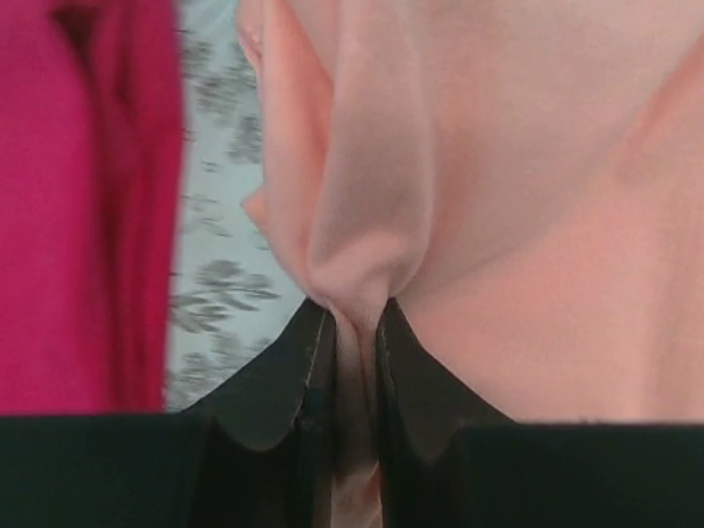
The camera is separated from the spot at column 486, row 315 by 6.8 inches.
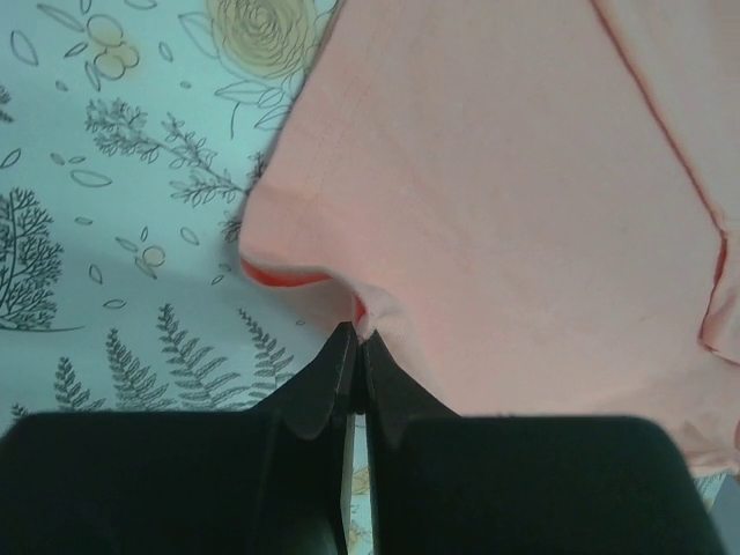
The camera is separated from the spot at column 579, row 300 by 11.9 inches.
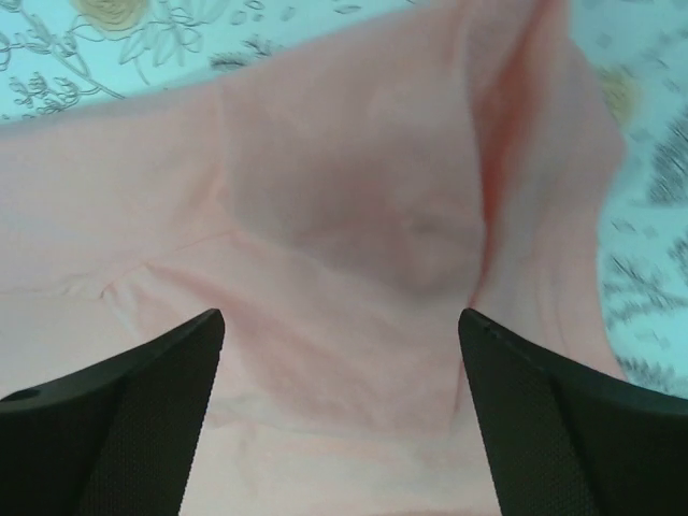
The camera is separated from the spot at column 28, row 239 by 9.6 inches.
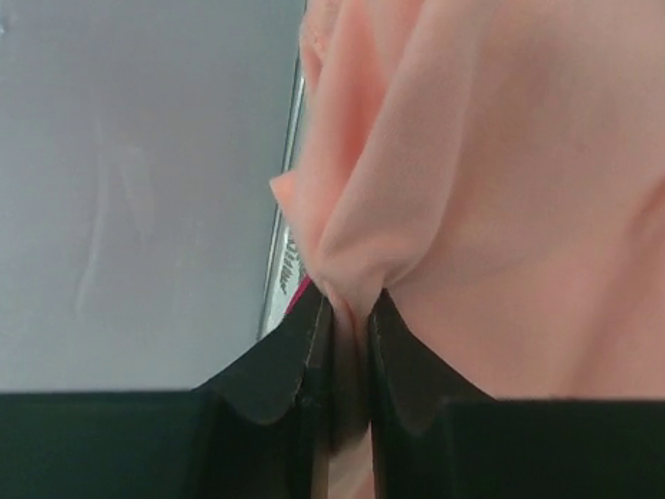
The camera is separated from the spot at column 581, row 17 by 5.9 inches.
